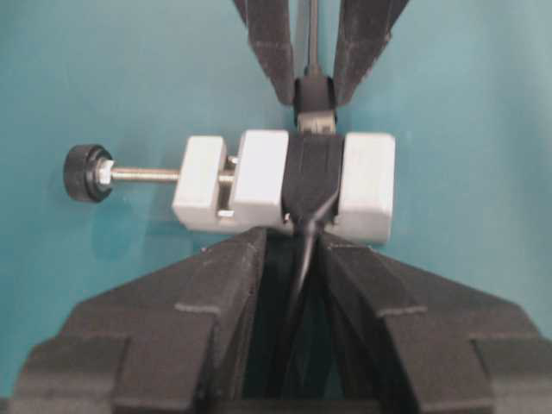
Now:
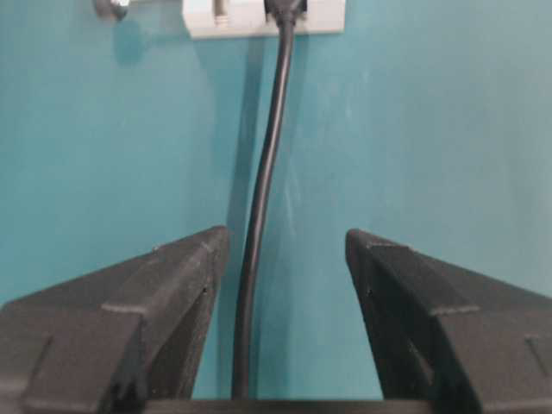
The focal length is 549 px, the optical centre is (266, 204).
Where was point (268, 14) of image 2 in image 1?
moved
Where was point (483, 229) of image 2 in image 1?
out of view
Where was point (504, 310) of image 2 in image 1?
on the gripper
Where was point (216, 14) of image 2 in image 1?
moved
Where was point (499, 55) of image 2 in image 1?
out of view
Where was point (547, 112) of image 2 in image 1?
out of view
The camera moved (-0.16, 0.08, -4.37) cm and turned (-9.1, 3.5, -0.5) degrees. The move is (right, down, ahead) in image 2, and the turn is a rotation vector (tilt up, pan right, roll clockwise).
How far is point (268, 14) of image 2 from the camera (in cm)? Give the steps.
In image 1: it moved, so can't triangulate
Estimated depth ≈ 23.0 cm
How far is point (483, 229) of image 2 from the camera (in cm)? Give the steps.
In image 1: out of view, so can't triangulate
Estimated depth ≈ 20.8 cm
